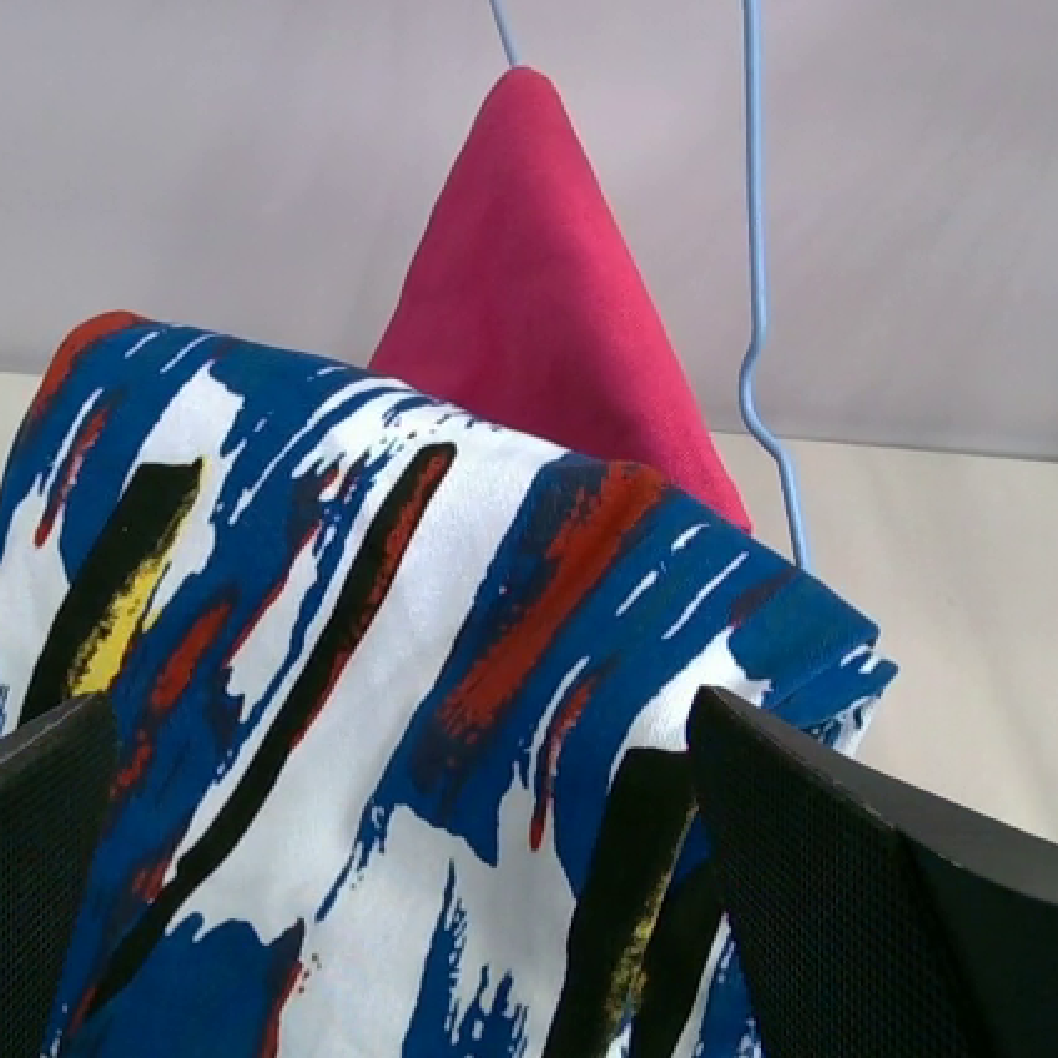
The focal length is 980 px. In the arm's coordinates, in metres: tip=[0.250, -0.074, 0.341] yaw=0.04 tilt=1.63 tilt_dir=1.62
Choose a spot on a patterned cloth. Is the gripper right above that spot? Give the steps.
Patterned cloth: pixel (355, 565)
Going straight down, the gripper lands at: (338, 1025)
Error right in the picture ≈ -0.006 m
Error up in the picture ≈ 0.087 m
Picture right, in the arm's axes = (cos(yaw), sin(yaw)) = (cos(0.04), sin(0.04)) = (0.999, 0.040)
Picture up, in the arm's axes = (-sin(yaw), cos(yaw)) = (-0.040, 0.999)
Move = error right × picture right + error up × picture up = -0.006 × (0.999, 0.040) + 0.087 × (-0.040, 0.999) = (-0.009, 0.087) m
New position = tip + move = (0.250, -0.074) + (-0.009, 0.087) = (0.241, 0.013) m
Length of the move = √((-0.009)² + 0.087²) = 0.087 m
Lined up (within 0.02 m)? 0.087 ≥ 0.02, so no
